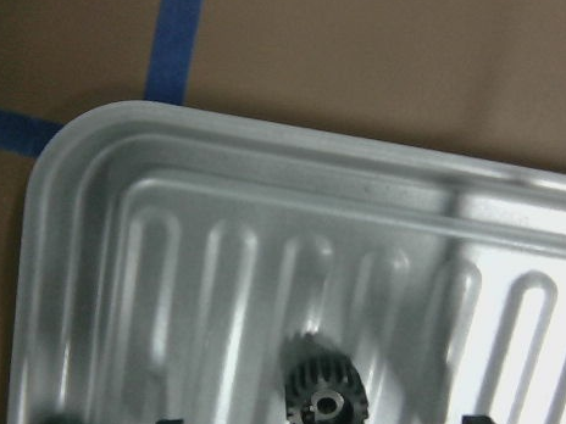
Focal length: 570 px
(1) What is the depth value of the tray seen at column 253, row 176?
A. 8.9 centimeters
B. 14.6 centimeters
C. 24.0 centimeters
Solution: B. 14.6 centimeters
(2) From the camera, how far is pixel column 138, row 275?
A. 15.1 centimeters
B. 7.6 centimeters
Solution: A. 15.1 centimeters
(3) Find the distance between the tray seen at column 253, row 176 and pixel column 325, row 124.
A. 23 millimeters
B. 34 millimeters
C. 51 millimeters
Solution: A. 23 millimeters
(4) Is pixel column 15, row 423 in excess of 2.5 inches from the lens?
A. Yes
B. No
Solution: A. Yes
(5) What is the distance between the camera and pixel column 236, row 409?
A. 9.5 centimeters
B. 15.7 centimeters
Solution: B. 15.7 centimeters
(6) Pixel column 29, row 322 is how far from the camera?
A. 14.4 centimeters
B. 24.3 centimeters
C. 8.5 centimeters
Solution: A. 14.4 centimeters
